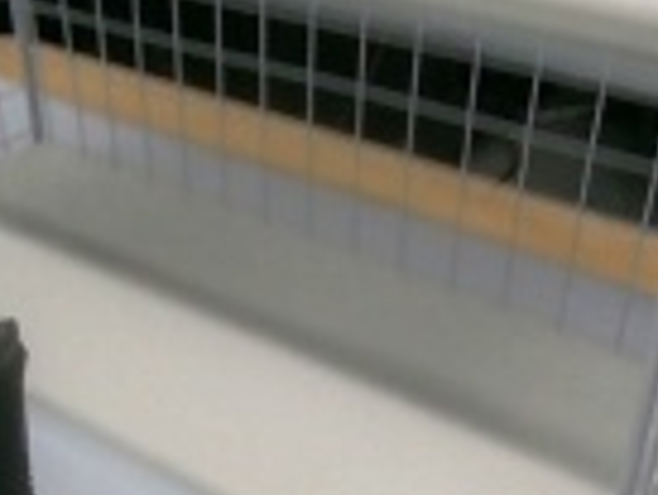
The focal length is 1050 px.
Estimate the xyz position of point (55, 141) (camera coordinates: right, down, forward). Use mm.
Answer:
(-152, -58, 587)

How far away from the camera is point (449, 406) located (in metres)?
0.389

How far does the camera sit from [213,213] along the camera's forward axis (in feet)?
1.704

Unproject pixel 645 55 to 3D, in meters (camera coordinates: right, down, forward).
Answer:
(0.059, -0.036, 0.199)

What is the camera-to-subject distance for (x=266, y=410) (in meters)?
0.387

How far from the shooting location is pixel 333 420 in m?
0.381

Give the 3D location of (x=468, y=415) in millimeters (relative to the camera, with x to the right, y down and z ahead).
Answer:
(52, 63, 384)

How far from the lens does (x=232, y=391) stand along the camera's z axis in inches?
15.58

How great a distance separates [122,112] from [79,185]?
10.8cm

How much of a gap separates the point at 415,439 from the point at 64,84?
400 millimetres

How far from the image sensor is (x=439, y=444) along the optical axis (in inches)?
14.62

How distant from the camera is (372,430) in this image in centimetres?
37.8

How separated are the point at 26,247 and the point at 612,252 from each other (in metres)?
0.286

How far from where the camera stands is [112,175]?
55.3cm

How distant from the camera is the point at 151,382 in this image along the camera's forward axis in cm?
40.1
